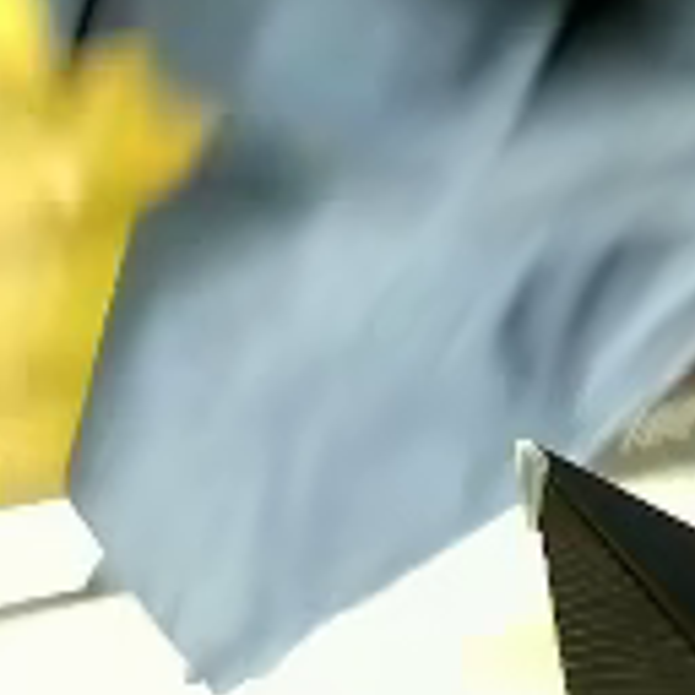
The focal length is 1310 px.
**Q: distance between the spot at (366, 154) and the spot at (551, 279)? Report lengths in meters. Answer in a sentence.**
The distance separating the spot at (366, 154) and the spot at (551, 279) is roughly 0.076m.

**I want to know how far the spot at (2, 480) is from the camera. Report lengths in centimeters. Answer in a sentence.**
Measured from the camera, the spot at (2, 480) is 32.5cm away.

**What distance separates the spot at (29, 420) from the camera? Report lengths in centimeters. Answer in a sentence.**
The spot at (29, 420) sits 32.1cm from the camera.

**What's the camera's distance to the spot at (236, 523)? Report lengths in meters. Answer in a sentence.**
The spot at (236, 523) has a depth from the camera of 0.360m.

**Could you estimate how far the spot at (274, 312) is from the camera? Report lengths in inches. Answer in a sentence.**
The depth of the spot at (274, 312) is 13.0in.

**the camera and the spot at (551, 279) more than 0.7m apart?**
no

